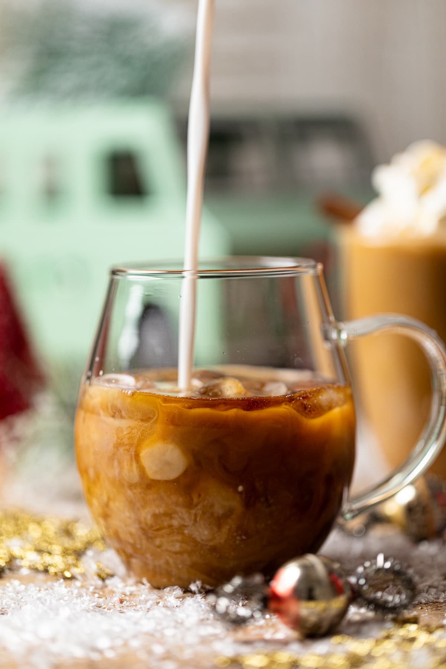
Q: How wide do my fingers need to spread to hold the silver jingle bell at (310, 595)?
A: Roughly 2.4 cm
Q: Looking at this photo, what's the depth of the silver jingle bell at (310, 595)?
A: Roughly 36.2 cm
